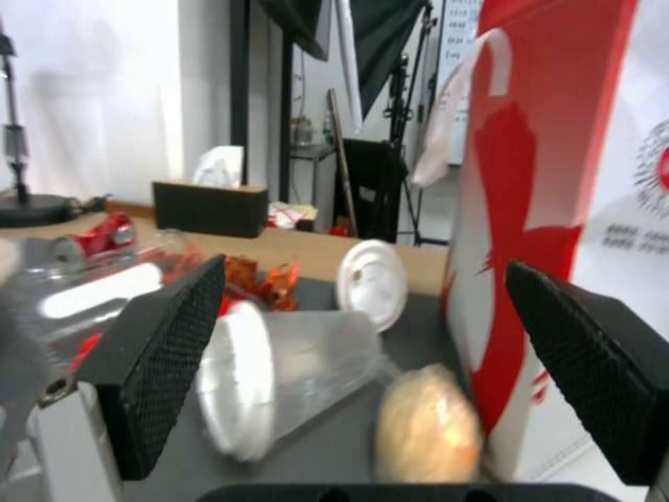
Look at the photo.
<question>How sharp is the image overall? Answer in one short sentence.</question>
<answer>The image is rather soft, with the objects closest to the camera on the table looking blurry.</answer>
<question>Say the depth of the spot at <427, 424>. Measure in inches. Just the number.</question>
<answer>9.3</answer>
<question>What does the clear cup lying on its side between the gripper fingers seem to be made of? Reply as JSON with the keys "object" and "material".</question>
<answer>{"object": "clear cup", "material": "plastic"}</answer>
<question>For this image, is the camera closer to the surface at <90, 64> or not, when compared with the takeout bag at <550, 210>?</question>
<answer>no</answer>
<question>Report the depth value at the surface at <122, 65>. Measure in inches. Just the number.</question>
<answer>30.6</answer>
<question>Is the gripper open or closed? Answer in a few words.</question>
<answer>It is open.</answer>
